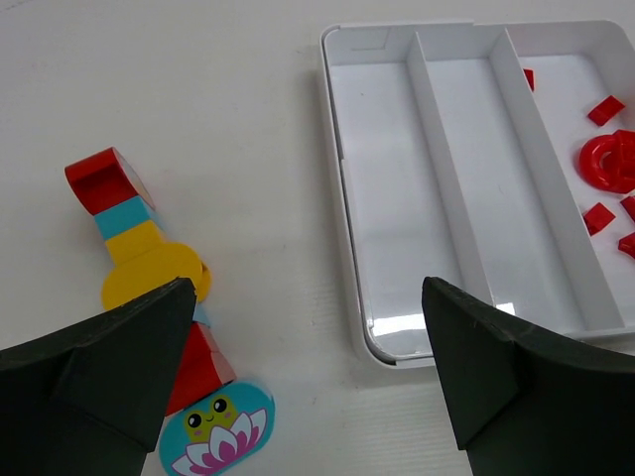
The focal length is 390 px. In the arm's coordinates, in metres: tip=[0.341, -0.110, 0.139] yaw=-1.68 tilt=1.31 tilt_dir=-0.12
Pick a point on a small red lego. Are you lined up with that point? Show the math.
Small red lego: pixel (598, 217)
Where the gripper would land if lowered vertically: (306, 343)
Offset right in the picture ≈ 0.216 m
Offset up in the picture ≈ 0.085 m
Picture right, in the arm's axes = (cos(yaw), sin(yaw)) = (cos(-1.68), sin(-1.68)) = (-0.109, -0.994)
Picture up, in the arm's axes = (-sin(yaw), cos(yaw)) = (0.994, -0.109)
Move = offset right * picture right + offset up * picture up = 0.216 * (-0.109, -0.994) + 0.085 * (0.994, -0.109) = (0.061, -0.224) m
Target = tip + move = (0.341, -0.110) + (0.061, -0.224) = (0.402, -0.334) m
Length of the move = sqrt(0.061^2 + (-0.224)^2) = 0.232 m
Lined up (within 0.02 m)? 0.232 >= 0.02, so no
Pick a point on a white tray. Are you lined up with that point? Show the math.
White tray: pixel (459, 187)
Where the gripper would land if lowered vertically: (306, 343)
Offset right in the picture ≈ 0.110 m
Offset up in the picture ≈ 0.104 m
Picture right, in the arm's axes = (cos(yaw), sin(yaw)) = (cos(-1.68), sin(-1.68)) = (-0.109, -0.994)
Picture up, in the arm's axes = (-sin(yaw), cos(yaw)) = (0.994, -0.109)
Move = offset right * picture right + offset up * picture up = 0.110 * (-0.109, -0.994) + 0.104 * (0.994, -0.109) = (0.091, -0.121) m
Target = tip + move = (0.341, -0.110) + (0.091, -0.121) = (0.432, -0.231) m
Length of the move = sqrt(0.091^2 + (-0.121)^2) = 0.151 m
Lined up (within 0.02 m)? 0.151 >= 0.02, so no
